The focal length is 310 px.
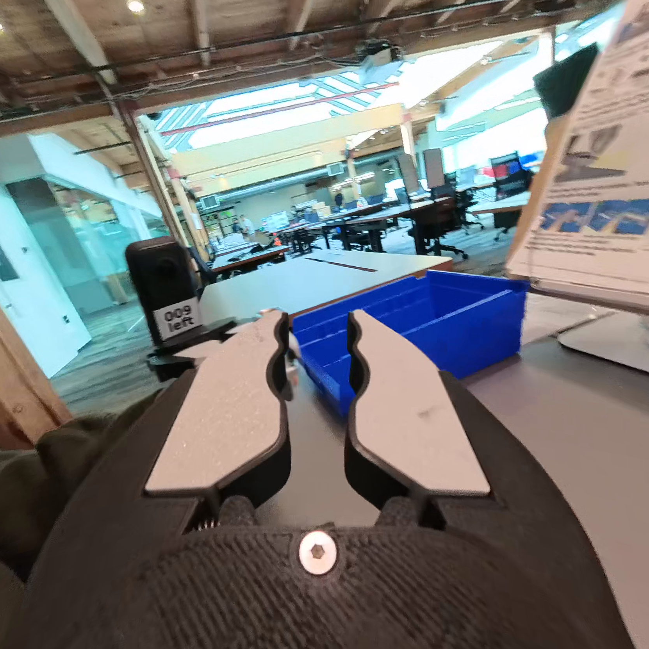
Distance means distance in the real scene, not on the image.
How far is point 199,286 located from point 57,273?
9.292ft

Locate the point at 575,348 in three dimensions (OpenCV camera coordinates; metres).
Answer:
(0.334, 0.032, 0.427)

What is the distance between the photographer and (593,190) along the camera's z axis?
1.214 ft

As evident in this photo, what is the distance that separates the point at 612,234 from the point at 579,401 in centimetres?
18.0

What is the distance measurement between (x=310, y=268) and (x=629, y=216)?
1.135 m

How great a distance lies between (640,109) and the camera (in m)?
0.341

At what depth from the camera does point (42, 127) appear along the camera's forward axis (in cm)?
399.2

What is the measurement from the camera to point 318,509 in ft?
0.957

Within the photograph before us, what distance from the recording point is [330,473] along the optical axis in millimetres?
330

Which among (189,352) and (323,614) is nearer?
(323,614)

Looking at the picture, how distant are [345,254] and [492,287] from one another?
3.562ft

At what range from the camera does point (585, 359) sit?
1.329ft

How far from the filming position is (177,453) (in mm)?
68

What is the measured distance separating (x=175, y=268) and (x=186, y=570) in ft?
0.826

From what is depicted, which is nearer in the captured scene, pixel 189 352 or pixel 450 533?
pixel 450 533

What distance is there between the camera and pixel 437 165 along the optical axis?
9.838 feet

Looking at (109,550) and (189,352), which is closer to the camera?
(109,550)

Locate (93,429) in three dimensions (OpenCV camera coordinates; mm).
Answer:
(-231, 105, 306)

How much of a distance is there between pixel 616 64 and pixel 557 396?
1.251 ft

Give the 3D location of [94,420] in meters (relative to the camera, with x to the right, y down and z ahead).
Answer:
(-0.233, 0.097, 0.310)

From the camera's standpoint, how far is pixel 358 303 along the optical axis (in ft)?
1.858
